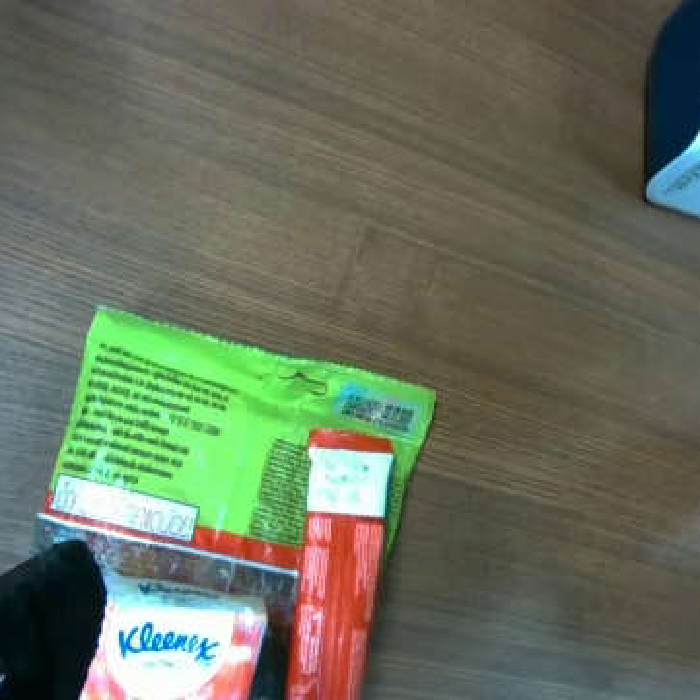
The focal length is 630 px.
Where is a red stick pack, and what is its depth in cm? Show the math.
Position in the image: (350, 457)
Edge pixels: (302, 563), (378, 570)
Span in the image = sqrt((378 - 302)**2 + (570 - 563)**2) = 76 px
Actual span ~ 2.8 cm
Depth = focal length * actual span / span in the image = 630 * 2.8 / 76 = 23.2 cm
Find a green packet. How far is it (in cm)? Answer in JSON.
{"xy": [181, 467], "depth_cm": 22.8}
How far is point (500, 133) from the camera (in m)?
0.34
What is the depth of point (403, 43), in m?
0.33
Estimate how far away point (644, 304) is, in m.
0.35
